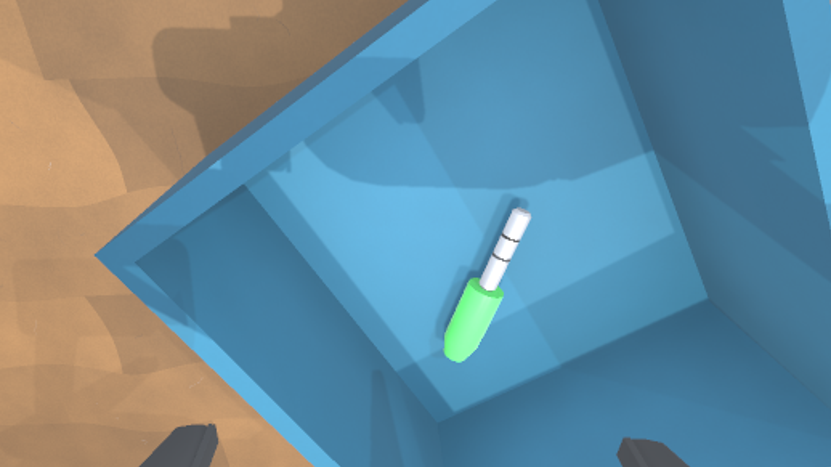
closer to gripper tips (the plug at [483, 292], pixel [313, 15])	The plug at [483, 292]
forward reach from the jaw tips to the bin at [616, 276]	10 centimetres
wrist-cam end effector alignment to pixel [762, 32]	6 centimetres right and 6 centimetres up
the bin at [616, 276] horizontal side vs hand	Right
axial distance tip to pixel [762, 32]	3 centimetres
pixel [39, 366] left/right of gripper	Left
